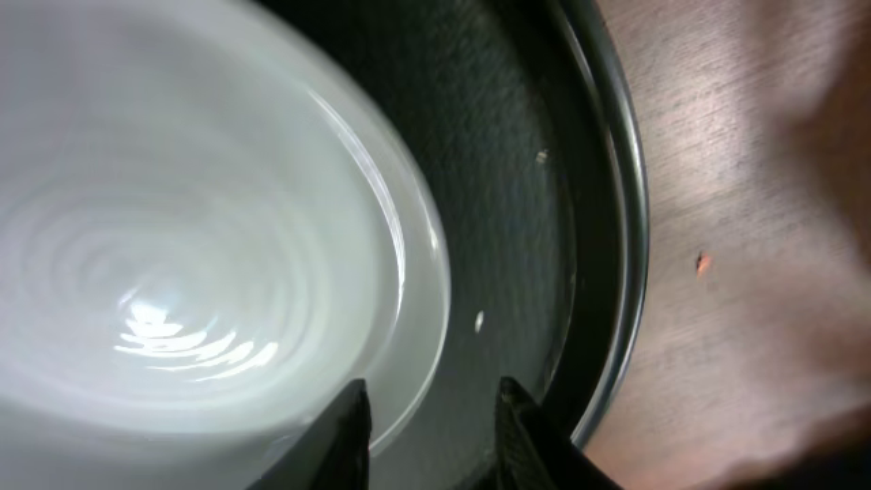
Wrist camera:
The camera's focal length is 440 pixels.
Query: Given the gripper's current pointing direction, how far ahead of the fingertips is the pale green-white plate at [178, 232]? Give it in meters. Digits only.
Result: 0.050
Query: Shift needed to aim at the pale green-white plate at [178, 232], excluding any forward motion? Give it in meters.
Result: 0.077 to the left, 0.018 up
